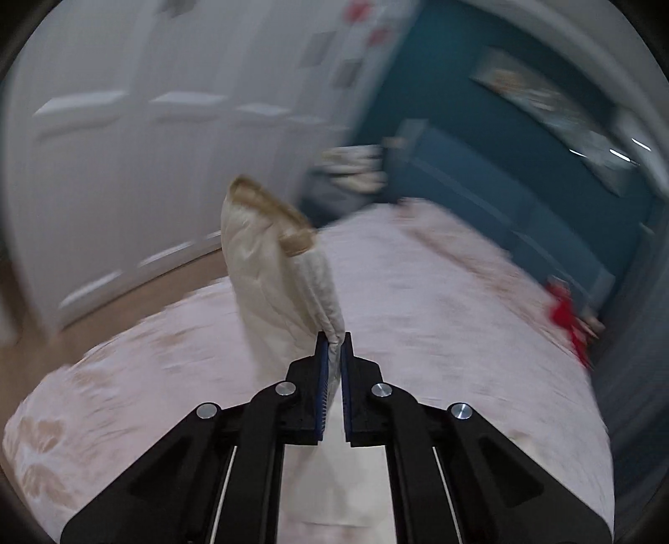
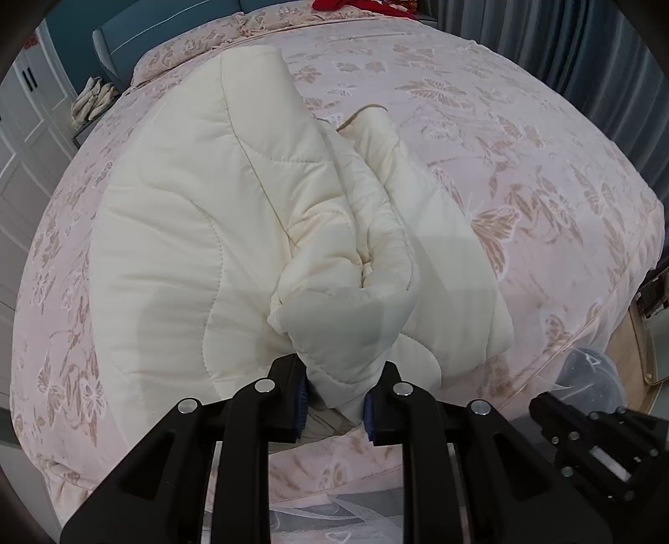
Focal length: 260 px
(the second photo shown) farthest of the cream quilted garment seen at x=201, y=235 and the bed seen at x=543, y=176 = The bed.
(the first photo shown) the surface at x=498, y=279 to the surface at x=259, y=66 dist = 1.58 m.
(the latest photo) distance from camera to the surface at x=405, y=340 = 0.13 m.
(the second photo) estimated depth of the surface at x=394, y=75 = 0.42 m.
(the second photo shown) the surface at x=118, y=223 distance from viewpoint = 0.11 m.
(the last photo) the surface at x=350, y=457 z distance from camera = 0.16 m.
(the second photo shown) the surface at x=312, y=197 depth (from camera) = 0.12 m.
